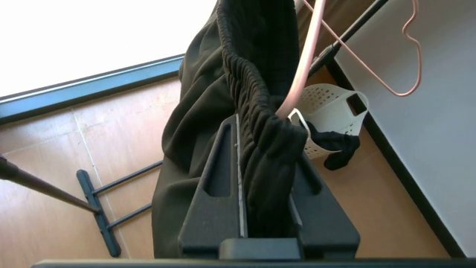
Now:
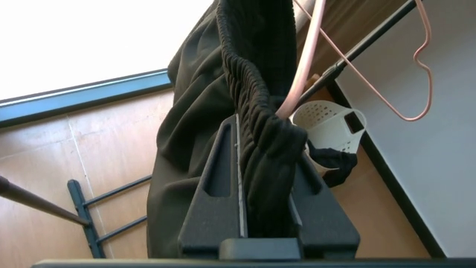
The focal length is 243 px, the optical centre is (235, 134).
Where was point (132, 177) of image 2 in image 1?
[137, 166]
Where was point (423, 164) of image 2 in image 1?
[427, 145]
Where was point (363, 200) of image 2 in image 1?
[367, 182]
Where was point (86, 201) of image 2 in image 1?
[95, 189]
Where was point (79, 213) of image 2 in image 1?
[89, 201]
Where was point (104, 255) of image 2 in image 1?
[115, 240]
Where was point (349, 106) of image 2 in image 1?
[352, 88]
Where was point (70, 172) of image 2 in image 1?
[78, 162]
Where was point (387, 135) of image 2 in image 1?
[391, 116]
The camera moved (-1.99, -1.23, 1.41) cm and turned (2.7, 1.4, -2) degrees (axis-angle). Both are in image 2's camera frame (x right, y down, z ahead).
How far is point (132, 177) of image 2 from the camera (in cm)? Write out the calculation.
In image 1: (137, 166)
Lens distortion: small
With the camera's turn undone = (137, 166) rotated by (-2.7, -1.4, 2) degrees = (128, 175)
Shift in x = 128 − 132 = -4 px, too small to triangulate
Depth ≈ 118.2 cm
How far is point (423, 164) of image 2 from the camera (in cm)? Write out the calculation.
In image 1: (427, 145)
Lens distortion: small
With the camera's turn undone = (427, 145) rotated by (-2.7, -1.4, 2) degrees = (418, 163)
Shift in x = 418 − 423 = -5 px, too small to triangulate
Depth ≈ 143.3 cm
